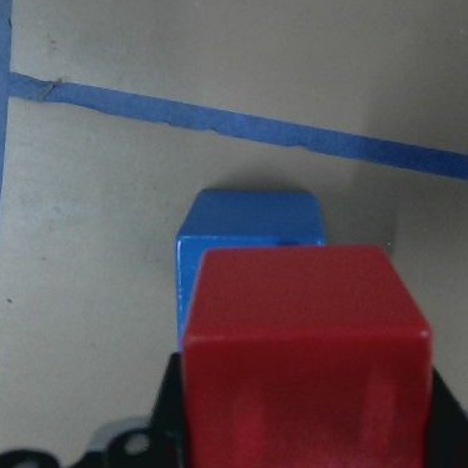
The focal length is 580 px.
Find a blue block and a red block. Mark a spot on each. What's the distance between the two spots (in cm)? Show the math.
Blue block: pixel (224, 217), depth ~ 20.7 cm
Red block: pixel (307, 355), depth ~ 12.4 cm
Difference in the image plane ~ 3.2 cm
Depth difference = 20.7 - 12.4 = 8.3 cm
Straight-line distance = sqrt(difference in the image plane**2 + depth difference**2) = sqrt(3.2**2 + 8.3**2) = 8.9 cm
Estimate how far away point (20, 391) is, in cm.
26.6
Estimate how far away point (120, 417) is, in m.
0.267
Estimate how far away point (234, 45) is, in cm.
21.9
